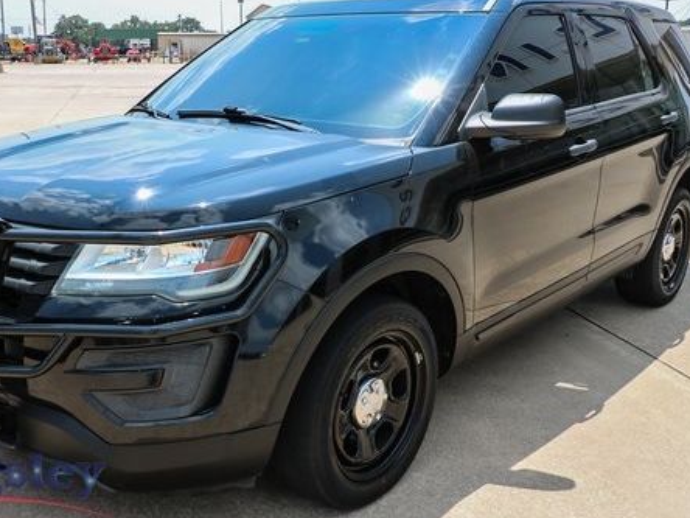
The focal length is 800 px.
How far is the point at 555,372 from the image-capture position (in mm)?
4111

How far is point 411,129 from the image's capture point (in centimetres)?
300

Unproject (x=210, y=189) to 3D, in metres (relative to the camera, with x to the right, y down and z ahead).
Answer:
(-0.40, -0.21, 2.36)

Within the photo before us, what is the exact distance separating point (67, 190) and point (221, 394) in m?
0.78

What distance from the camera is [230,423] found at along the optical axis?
2310 mm

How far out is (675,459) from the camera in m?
3.31

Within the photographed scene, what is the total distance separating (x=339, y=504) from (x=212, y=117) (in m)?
1.66

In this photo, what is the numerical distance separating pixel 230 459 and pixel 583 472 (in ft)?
4.99

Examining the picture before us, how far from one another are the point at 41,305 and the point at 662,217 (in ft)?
12.6

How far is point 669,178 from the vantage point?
4.76 meters

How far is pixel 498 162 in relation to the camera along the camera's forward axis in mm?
3201

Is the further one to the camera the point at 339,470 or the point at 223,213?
the point at 339,470

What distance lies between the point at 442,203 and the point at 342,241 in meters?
0.57

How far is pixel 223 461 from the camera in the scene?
236 centimetres

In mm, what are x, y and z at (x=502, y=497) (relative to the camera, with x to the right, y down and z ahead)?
(577, 873, 2978)

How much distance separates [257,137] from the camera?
295 cm

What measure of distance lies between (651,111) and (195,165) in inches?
116

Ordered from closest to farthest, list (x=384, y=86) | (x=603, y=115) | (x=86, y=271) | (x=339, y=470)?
(x=86, y=271) → (x=339, y=470) → (x=384, y=86) → (x=603, y=115)

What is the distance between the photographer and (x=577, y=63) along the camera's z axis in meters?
3.91

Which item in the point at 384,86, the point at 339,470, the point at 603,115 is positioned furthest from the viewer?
the point at 603,115

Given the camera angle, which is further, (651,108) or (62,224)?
(651,108)

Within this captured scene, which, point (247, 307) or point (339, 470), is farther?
point (339, 470)

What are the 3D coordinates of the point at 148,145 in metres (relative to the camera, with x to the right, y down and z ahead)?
(-0.72, -0.41, 2.88)
